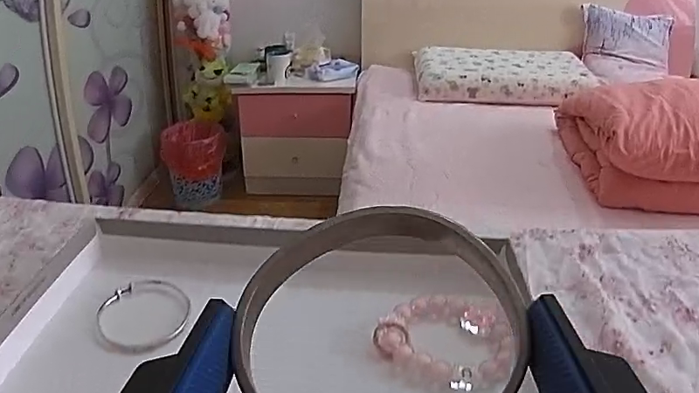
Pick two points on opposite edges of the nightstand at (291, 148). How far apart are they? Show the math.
Actual span: about 46.9 cm
Opposite edges: (290, 193), (293, 76)
Span in pixels = sqrt((293 - 290)^2 + (193 - 76)^2) = 117 px
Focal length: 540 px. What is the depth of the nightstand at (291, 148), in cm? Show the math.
Distance from the camera = focal length * actual span / span in pixels = 540 * 46.9 / 117 = 216.5 cm
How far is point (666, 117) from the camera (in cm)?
110.7
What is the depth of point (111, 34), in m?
1.760
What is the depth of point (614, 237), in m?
0.450
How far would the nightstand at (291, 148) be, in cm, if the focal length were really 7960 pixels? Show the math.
Distance from the camera = focal length * actual span / span in pixels = 7960 * 46.9 / 117 = 3190.8 cm
